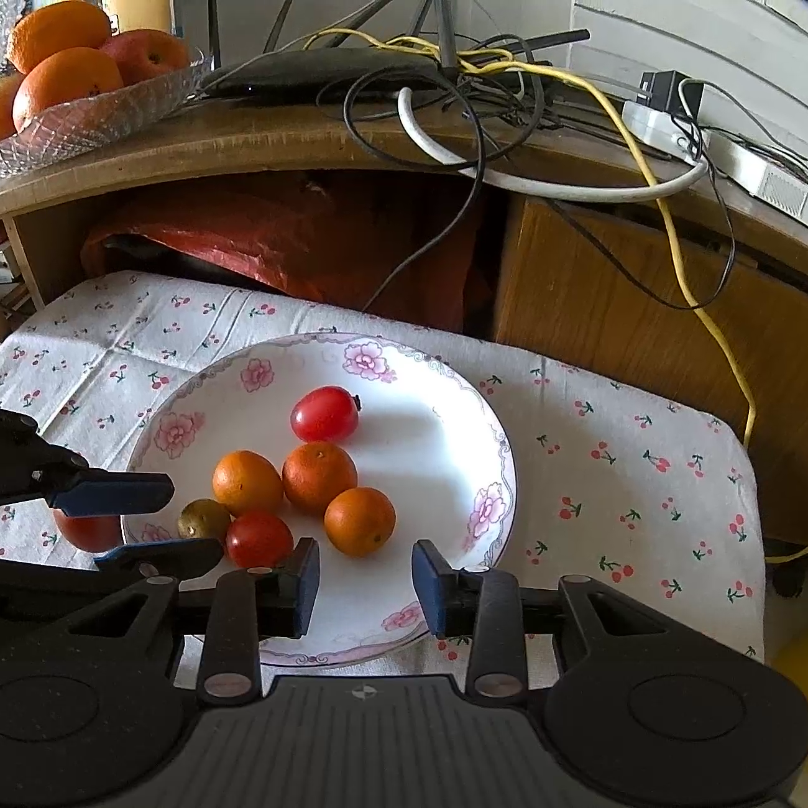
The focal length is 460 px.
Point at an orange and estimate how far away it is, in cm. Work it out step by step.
Location: (360, 521)
Edges: (332, 544), (387, 498)
Apparent size = √((387 - 332)² + (544 - 498)²) = 72 px
Physical size ≈ 3.1 cm
Distance from the camera = focal length · physical size / apparent size = 460 · 3.1 / 72 = 19.8 cm
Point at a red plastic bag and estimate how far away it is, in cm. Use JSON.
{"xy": [271, 236], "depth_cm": 32.4}
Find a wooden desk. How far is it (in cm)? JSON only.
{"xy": [253, 143], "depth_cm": 21.1}
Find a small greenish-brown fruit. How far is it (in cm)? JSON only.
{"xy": [202, 519], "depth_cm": 18.9}
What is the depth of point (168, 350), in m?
0.31
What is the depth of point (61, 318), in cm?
33.0
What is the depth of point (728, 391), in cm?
24.5
